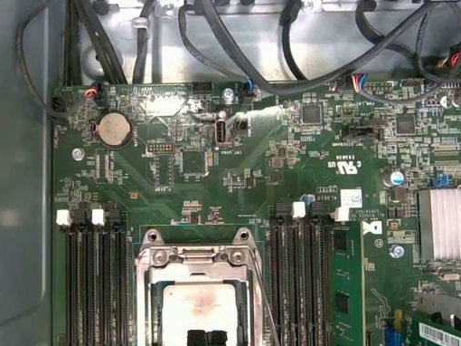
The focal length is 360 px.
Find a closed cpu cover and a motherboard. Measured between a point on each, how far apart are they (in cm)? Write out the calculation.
Closed cpu cover: at (146, 303), depth ≈ 21.6 cm
Motherboard: at (173, 177), depth ≈ 22.2 cm
Offset across the image ≈ 7.8 cm
Depth offset = 22.2 − 21.6 = 0.6 cm
Distance = √(offset across the image² + depth offset²) = √(7.8² + 0.6²) = 7.8 cm
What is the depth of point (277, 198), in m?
0.220
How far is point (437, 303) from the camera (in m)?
0.178
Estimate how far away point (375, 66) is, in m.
0.235
